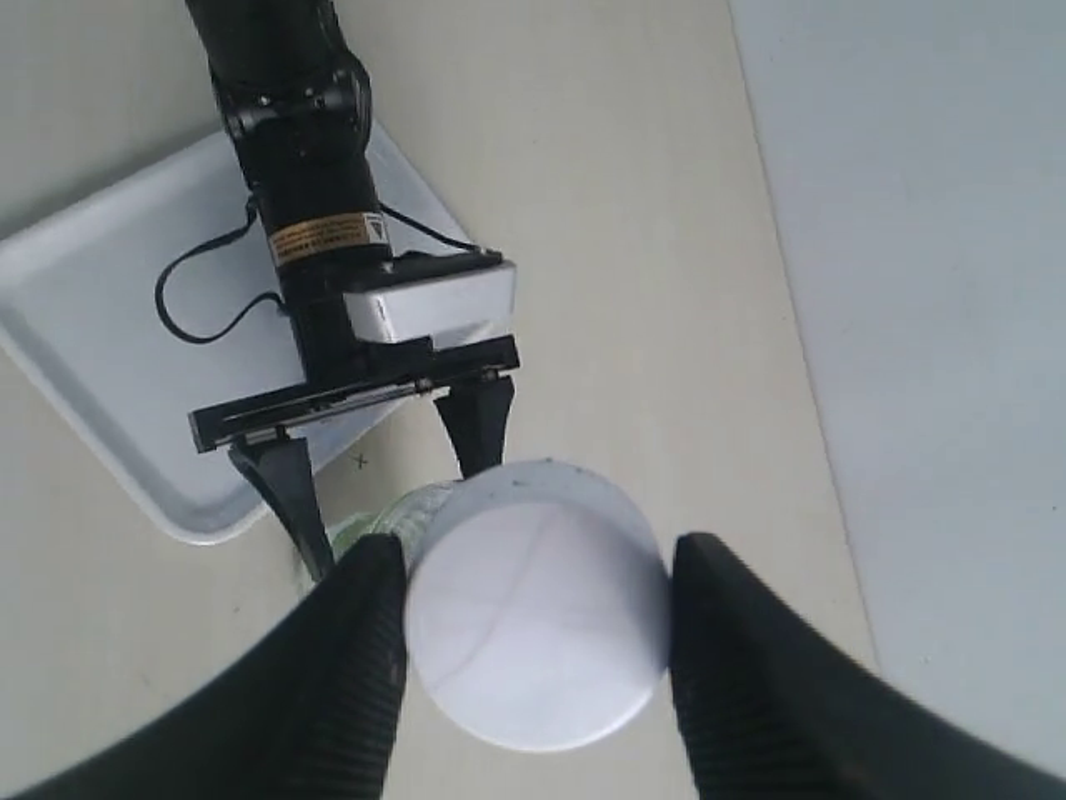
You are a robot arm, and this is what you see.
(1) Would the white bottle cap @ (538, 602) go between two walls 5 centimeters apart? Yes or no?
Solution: yes
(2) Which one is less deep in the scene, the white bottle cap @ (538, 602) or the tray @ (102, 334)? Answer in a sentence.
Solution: Between the white bottle cap @ (538, 602) and the tray @ (102, 334), the one more in the foreground is the white bottle cap.
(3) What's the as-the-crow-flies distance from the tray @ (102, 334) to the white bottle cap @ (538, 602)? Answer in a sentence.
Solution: A string stretched from the tray @ (102, 334) to the white bottle cap @ (538, 602) would measure 42.2 centimeters.
